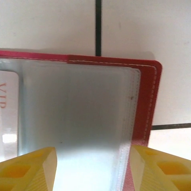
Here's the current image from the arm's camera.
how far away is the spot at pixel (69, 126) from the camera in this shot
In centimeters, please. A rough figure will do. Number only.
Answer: 10
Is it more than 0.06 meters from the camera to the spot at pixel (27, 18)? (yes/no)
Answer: yes
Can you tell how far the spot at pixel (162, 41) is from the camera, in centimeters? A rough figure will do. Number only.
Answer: 10
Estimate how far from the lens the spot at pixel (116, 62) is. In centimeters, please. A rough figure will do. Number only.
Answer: 10
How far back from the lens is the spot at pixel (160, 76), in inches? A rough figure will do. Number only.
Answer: 4
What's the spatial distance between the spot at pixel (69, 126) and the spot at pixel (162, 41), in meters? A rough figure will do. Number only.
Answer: 0.08
